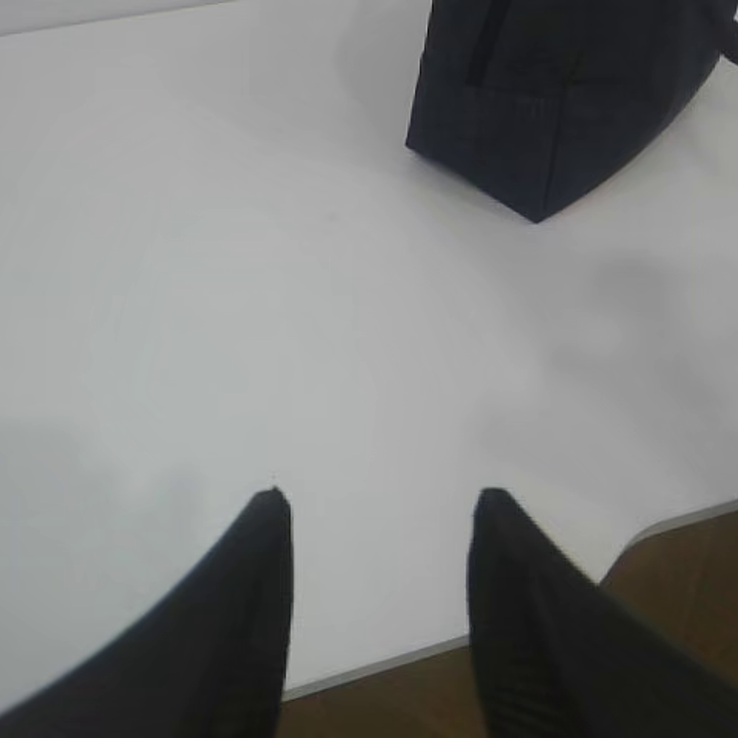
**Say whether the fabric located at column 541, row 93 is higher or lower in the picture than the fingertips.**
higher

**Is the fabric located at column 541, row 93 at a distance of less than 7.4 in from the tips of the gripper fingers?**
nope

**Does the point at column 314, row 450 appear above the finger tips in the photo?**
yep

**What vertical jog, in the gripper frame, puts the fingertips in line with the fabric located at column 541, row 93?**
2.1 in up

